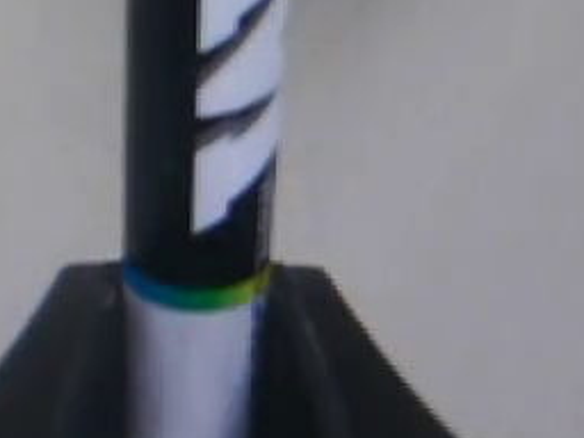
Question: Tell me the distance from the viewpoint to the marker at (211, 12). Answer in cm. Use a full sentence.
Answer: Along the camera's viewing axis, the marker at (211, 12) is 9.1cm out.

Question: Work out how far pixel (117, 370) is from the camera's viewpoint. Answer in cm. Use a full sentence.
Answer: The distance from the camera to pixel (117, 370) is 10.3cm.

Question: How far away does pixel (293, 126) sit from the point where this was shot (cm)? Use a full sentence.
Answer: The distance between the lens and pixel (293, 126) is 22.2cm.

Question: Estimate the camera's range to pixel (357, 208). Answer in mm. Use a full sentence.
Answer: Pixel (357, 208) is at a depth of 234mm.

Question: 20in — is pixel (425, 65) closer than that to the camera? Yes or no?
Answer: Yes.

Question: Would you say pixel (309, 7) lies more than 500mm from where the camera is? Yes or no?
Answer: No.

